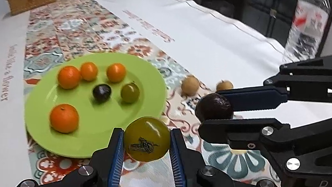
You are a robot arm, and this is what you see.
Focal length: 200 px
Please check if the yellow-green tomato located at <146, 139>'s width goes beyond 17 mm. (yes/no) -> Yes
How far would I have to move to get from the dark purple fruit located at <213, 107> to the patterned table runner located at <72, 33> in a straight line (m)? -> Around 0.480 m
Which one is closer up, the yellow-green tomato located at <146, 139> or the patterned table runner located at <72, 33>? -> The yellow-green tomato
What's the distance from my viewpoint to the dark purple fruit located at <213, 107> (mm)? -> Around 132 mm
